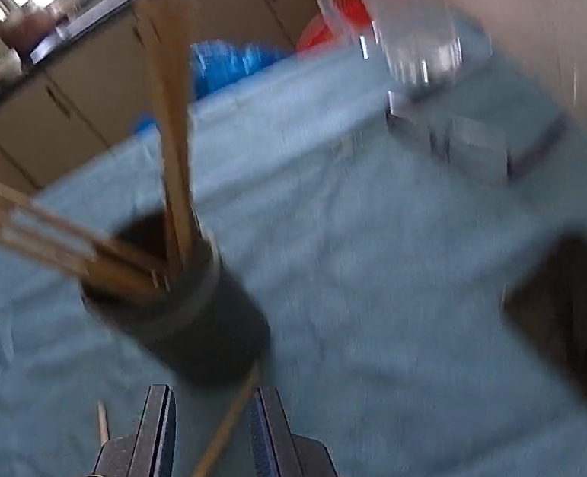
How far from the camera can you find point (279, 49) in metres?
1.415

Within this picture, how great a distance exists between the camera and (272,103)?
51.2 centimetres

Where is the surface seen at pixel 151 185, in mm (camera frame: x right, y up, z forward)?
(-157, 61, 503)

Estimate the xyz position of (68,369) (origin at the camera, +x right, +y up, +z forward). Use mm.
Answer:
(-192, -112, 358)

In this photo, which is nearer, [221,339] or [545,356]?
[545,356]

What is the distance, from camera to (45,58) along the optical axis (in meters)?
1.298

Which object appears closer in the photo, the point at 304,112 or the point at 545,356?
the point at 545,356

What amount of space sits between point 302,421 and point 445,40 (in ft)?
1.207

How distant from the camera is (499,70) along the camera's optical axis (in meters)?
0.395

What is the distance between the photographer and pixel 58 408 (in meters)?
0.331

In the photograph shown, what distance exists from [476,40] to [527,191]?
0.747ft

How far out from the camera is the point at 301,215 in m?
0.372

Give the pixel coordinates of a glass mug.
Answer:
(407, 26)

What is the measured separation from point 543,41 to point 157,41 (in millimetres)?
559

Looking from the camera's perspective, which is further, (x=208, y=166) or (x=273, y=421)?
(x=208, y=166)

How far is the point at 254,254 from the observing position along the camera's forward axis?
365mm

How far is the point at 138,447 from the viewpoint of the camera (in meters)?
0.084

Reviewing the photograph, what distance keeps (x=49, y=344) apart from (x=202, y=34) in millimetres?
1211
